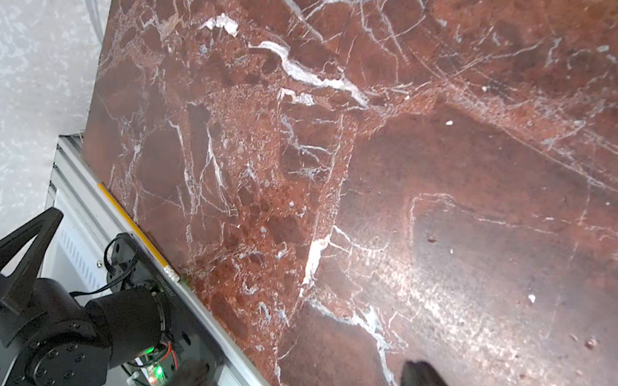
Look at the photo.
(1) What's the camera depth reading for the spot at pixel (400, 95) (cm)? Number only.
Solution: 24.5
(2) What's the z-distance of the spot at pixel (344, 248) from the camera (cm)? Number only.
Solution: 27.9
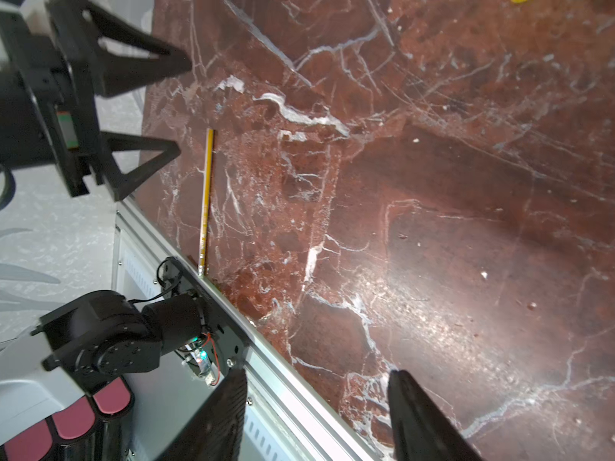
(3) What's the camera depth reading for the spot at pixel (70, 396) (cm)? Number only.
Solution: 24.5
(4) What's the z-distance of the spot at pixel (605, 286) from the camera (cm)? Number only.
Solution: 13.4
